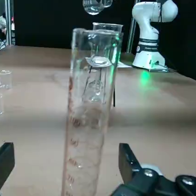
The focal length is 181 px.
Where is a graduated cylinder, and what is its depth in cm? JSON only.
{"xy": [88, 112], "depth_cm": 14.8}
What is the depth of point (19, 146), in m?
0.361
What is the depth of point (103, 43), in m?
0.128
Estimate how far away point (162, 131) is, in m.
0.454
